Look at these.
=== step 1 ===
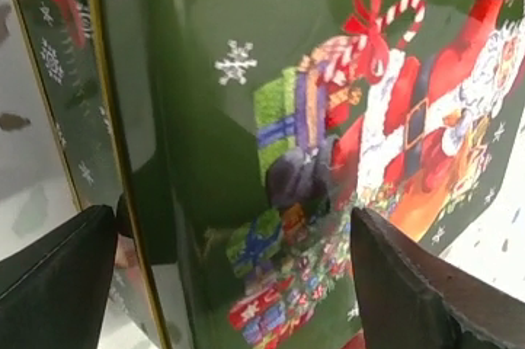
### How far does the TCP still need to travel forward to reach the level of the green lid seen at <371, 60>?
In the pointing direction, the distance still to close between the jaws and the green lid seen at <371, 60> is 1.6 cm.

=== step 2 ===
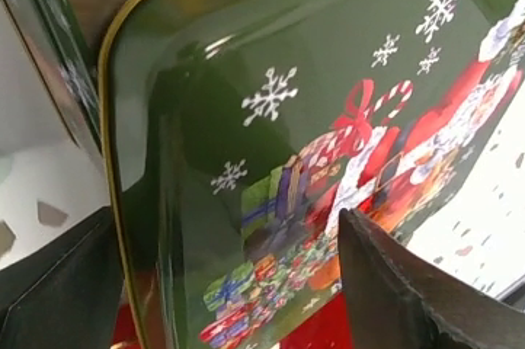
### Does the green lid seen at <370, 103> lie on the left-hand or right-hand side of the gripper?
The green lid seen at <370, 103> is positioned to the gripper's right.

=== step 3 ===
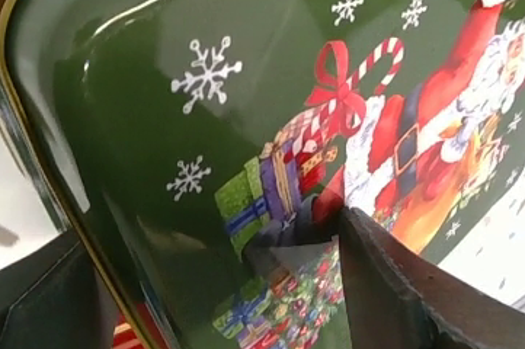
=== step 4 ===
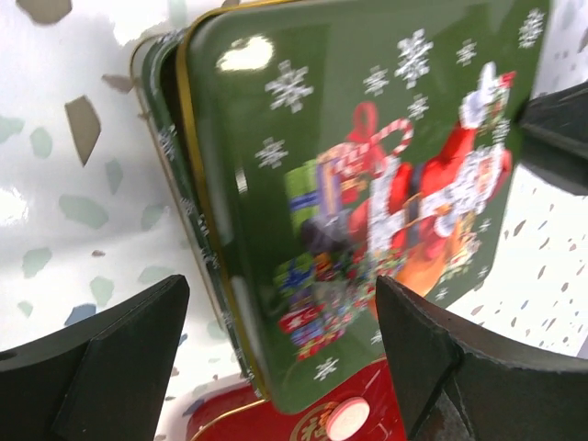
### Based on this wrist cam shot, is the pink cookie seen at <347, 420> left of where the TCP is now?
no

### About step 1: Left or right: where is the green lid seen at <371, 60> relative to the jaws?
With the gripper as reference, the green lid seen at <371, 60> sits to the right.

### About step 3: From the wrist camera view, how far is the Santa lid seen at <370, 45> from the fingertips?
From the end effector fingertips to the Santa lid seen at <370, 45> it is 5.8 cm.

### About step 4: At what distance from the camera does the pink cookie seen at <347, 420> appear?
Relative to the camera, the pink cookie seen at <347, 420> sits at a depth of 31.7 cm.

